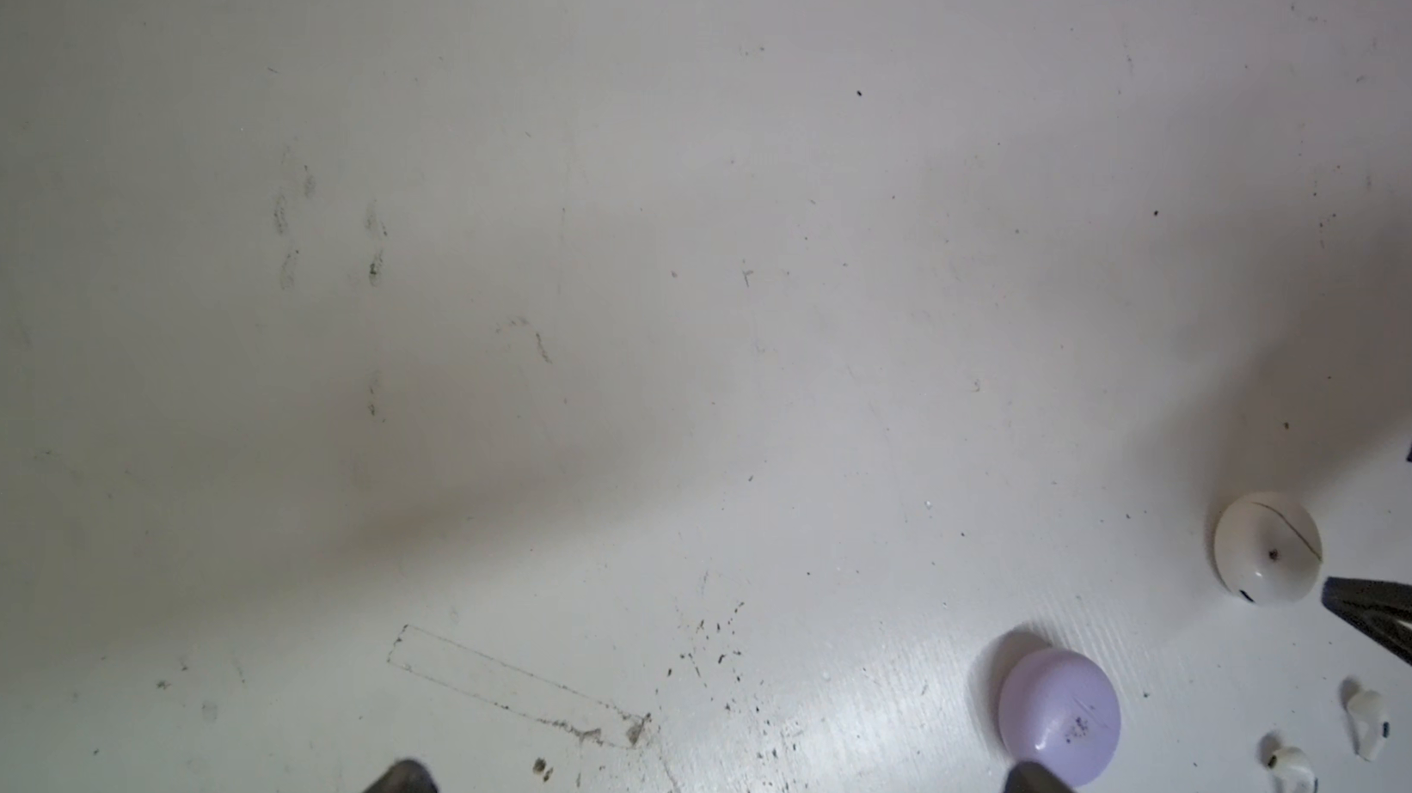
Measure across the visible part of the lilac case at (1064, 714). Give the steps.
True size ≈ 5.0 cm
Edge pixels: (1001, 685), (1119, 740)
Size in the image = √((1119 - 1001)² + (740 - 685)²) = 130 px
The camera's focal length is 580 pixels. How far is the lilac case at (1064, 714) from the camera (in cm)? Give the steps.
Distance = focal length · true size / size in the image = 580 · 5.0 / 130 = 22.3 cm
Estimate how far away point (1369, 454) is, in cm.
30.8
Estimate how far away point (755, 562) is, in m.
0.214
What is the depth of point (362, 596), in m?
0.180
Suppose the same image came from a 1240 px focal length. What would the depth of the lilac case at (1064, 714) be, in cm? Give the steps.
Distance = focal length · true size / size in the image = 1240 · 5.0 / 130 = 47.7 cm
